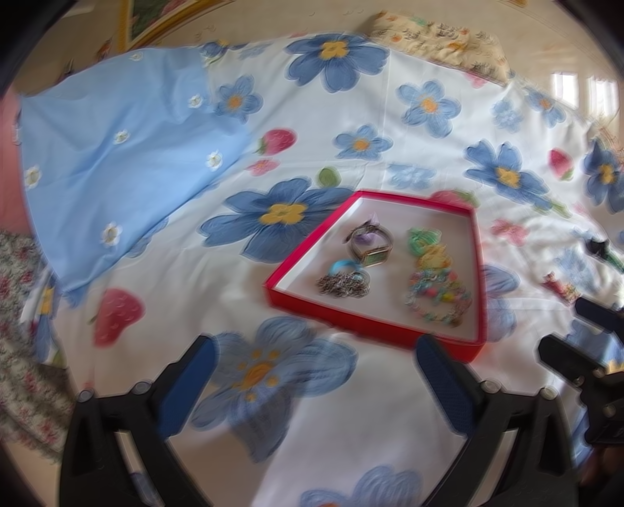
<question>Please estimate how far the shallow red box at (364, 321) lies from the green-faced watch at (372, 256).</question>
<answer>11.0 cm.</answer>
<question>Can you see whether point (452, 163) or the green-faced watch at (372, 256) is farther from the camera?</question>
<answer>Point (452, 163).</answer>
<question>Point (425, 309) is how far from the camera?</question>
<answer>22.3 cm.</answer>
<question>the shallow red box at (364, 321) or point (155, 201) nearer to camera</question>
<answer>The shallow red box at (364, 321).</answer>
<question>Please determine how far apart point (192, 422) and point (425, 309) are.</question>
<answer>24.0 cm.</answer>
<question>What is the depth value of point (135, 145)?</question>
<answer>42.7 cm.</answer>
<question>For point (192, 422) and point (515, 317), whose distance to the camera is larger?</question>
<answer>Point (515, 317).</answer>
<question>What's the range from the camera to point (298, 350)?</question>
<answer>17.1 cm.</answer>
